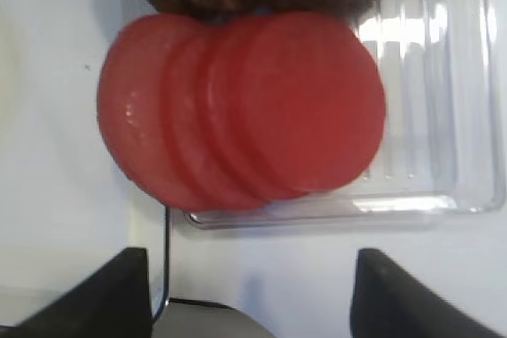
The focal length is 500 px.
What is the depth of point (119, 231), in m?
0.28
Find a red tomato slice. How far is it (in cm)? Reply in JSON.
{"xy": [130, 84], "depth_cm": 19.1}
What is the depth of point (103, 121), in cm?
18.8
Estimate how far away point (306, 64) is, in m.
0.22
